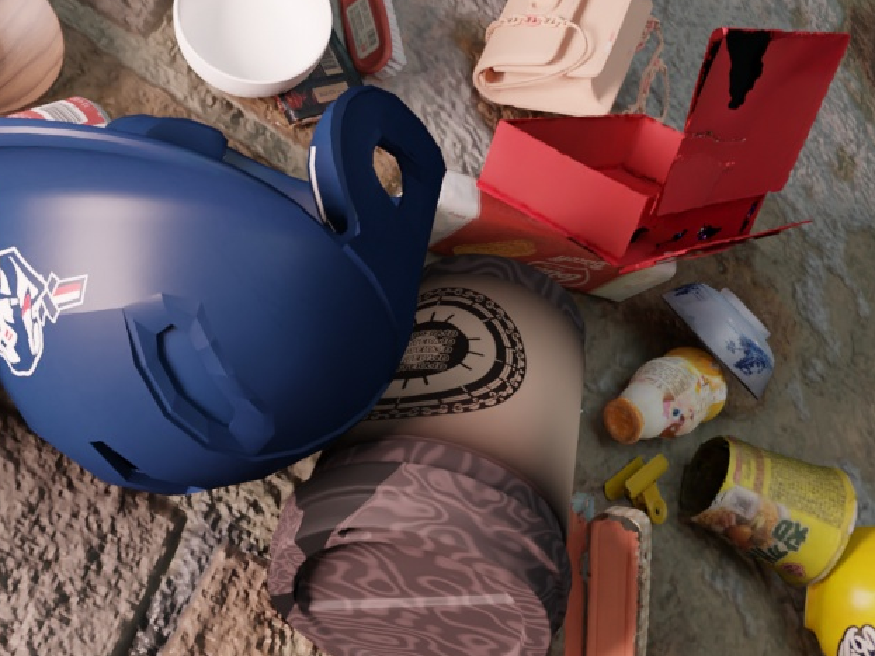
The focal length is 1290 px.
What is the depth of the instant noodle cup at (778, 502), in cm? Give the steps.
Edge pixels: (695, 452), (846, 545)
Real size ≈ 13.7 cm
Apparent size = √((846 − 695)² + (545 − 452)²) = 177 px
Depth = focal length × real size ÷ apparent size = 1290 × 13.7 ÷ 177 = 99.8 cm
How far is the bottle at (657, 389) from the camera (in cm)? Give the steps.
Edge pixels: (605, 430), (722, 372)
Real size ≈ 10.0 cm
Apparent size = √((722 − 605)² + (430 − 372)²) = 131 px
Depth = focal length × real size ÷ apparent size = 1290 × 10.0 ÷ 131 = 98.5 cm
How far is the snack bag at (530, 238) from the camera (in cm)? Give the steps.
Edge pixels: (437, 210), (675, 275)
Real size ≈ 18.6 cm
Apparent size = √((675 − 437)² + (275 − 210)²) = 247 px
Depth = focal length × real size ÷ apparent size = 1290 × 18.6 ÷ 247 = 97.1 cm
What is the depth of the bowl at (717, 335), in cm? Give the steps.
Edge pixels: (668, 291), (763, 395)
Real size ≈ 11.3 cm
Apparent size = √((763 − 668)² + (395 − 291)²) = 141 px
Depth = focal length × real size ÷ apparent size = 1290 × 11.3 ÷ 141 = 103.4 cm
